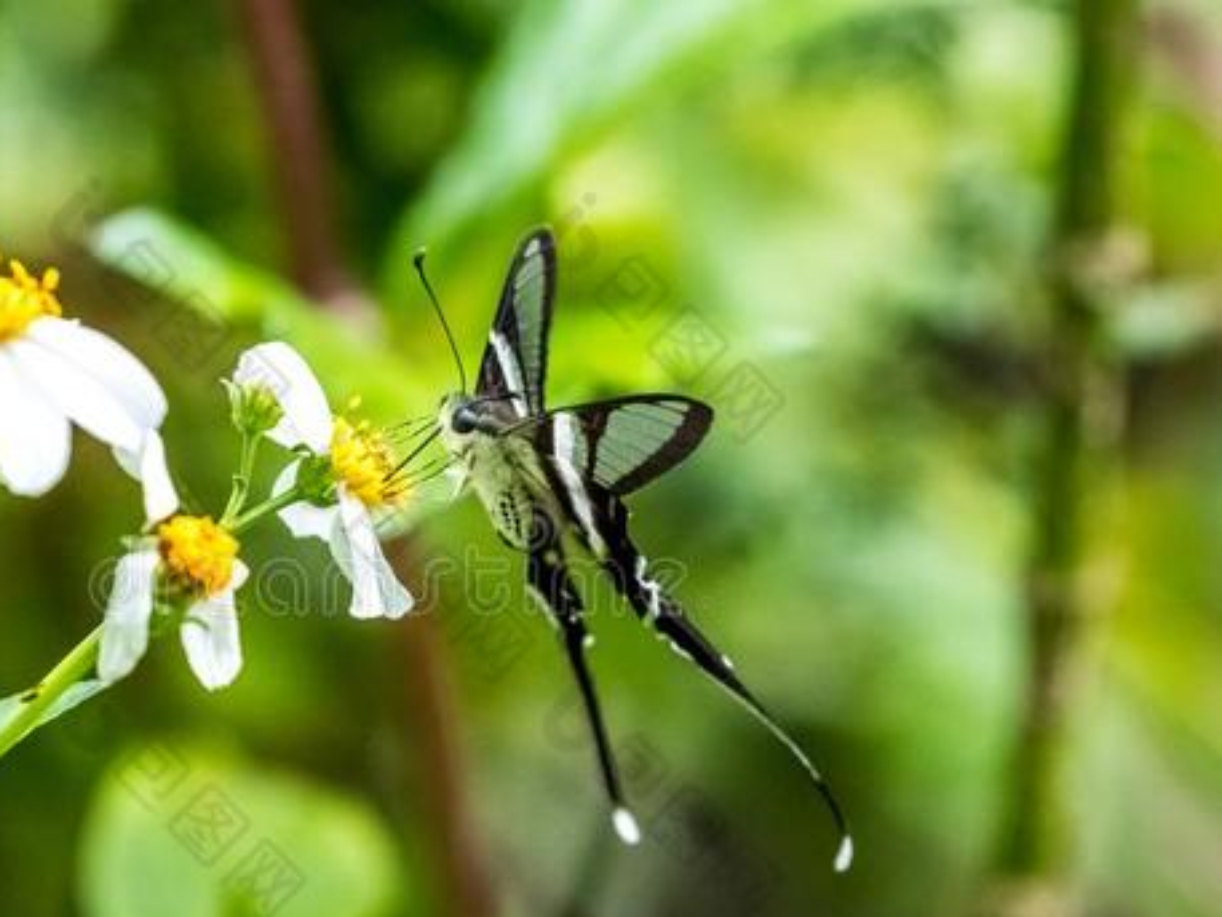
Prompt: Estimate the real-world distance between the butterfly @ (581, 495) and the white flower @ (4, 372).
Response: 0.043 m

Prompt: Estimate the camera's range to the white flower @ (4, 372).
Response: 0.212 m

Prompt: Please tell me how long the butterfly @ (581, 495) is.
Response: 0.051 m

